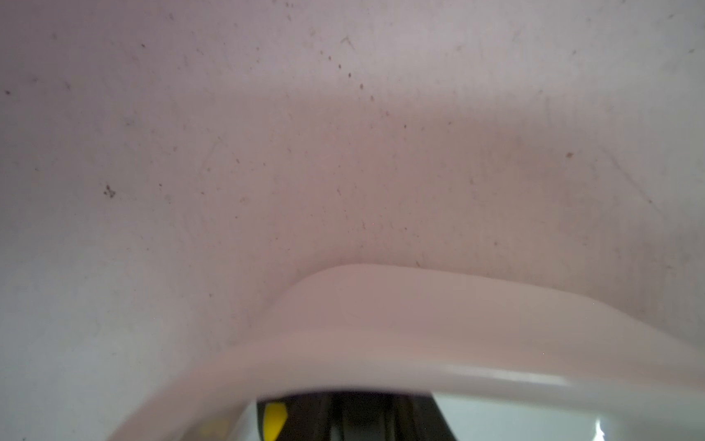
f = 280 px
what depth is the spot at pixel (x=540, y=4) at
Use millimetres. 82 mm.
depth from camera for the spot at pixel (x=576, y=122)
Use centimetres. 8.8 cm.
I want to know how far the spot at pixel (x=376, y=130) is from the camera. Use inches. 3.6 in.
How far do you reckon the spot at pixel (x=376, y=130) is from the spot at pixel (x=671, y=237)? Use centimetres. 10.9 cm.
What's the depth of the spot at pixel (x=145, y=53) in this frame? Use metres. 0.092 m.
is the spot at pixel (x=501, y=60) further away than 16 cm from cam No.
